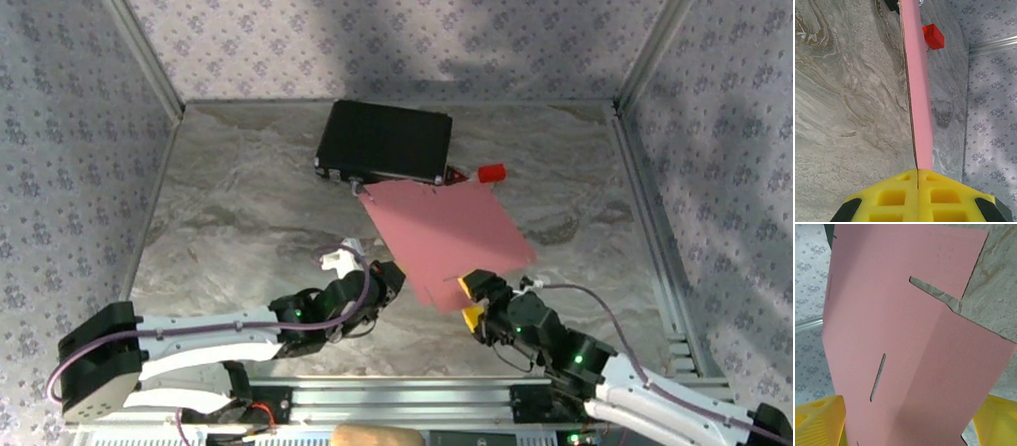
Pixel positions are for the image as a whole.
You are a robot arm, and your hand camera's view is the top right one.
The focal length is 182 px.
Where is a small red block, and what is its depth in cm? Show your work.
Pixel: (933, 36)
Edges: (930, 24), (937, 49)
Apparent size = √((937 − 930)² + (49 − 24)²) = 26 px
Real size ≈ 6.1 cm
Distance = focal length × real size ÷ apparent size = 182 × 6.1 ÷ 26 = 42.7 cm
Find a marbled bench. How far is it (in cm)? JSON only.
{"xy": [833, 92], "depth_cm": 21.4}
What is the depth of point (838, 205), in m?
0.211
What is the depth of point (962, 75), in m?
0.648
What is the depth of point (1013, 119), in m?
0.650
